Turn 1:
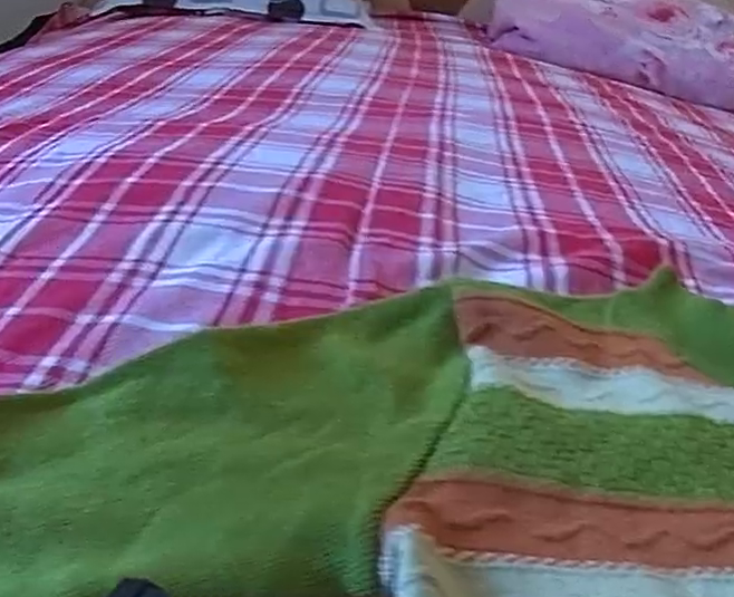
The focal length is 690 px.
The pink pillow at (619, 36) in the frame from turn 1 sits 1210mm from the camera.
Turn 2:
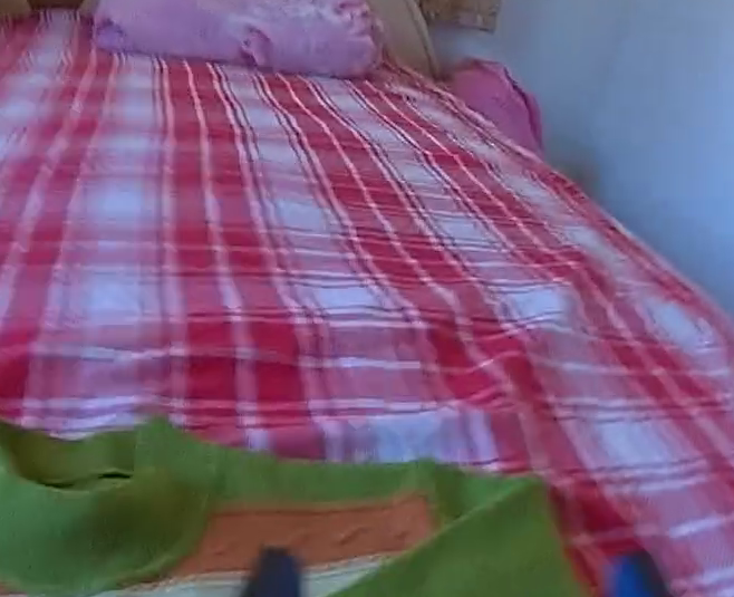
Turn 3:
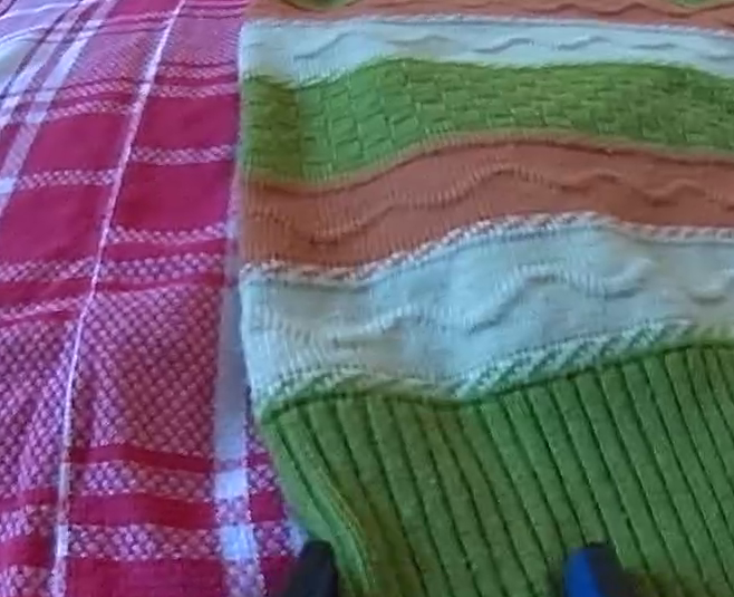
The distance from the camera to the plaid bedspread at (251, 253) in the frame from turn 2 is 543mm.
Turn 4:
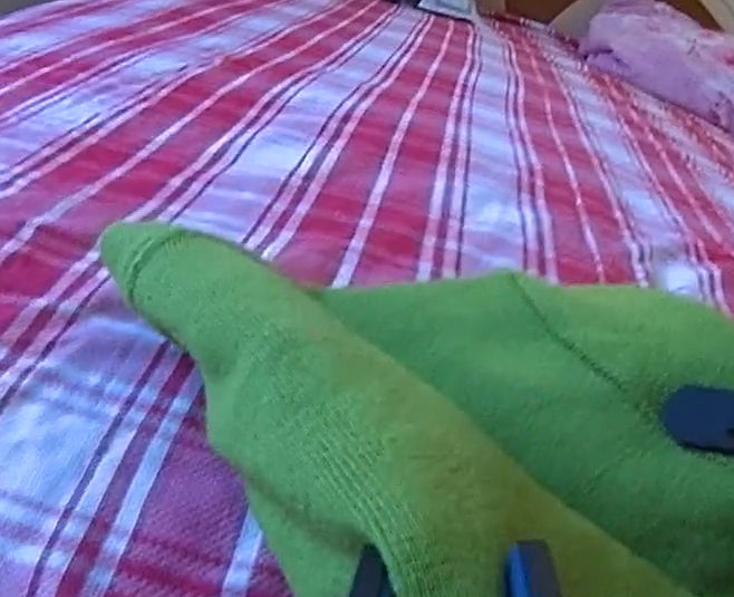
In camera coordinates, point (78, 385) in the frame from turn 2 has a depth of 363mm.
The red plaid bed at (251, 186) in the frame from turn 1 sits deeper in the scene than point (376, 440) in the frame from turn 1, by 230mm.
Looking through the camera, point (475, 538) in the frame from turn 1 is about 194mm away.
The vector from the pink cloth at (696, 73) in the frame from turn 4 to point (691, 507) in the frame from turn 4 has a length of 1433mm.
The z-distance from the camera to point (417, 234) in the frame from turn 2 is 644mm.
